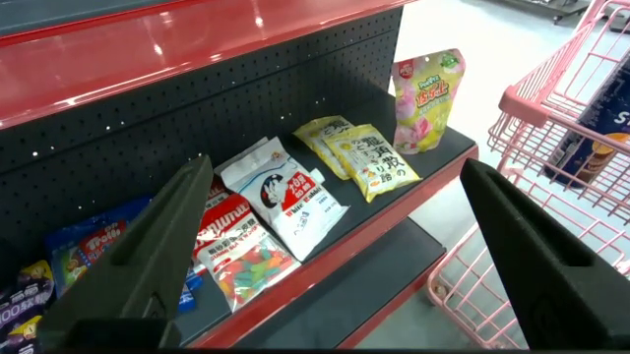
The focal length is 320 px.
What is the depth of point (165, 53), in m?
0.197
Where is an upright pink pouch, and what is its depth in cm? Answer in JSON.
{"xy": [426, 87], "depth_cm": 63.3}
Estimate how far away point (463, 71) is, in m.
0.652
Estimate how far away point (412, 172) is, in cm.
65.3
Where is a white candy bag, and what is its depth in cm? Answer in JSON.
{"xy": [285, 197], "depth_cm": 56.8}
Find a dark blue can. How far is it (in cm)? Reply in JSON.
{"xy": [591, 147], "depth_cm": 46.7}
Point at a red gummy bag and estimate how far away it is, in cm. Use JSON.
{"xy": [241, 261], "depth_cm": 50.1}
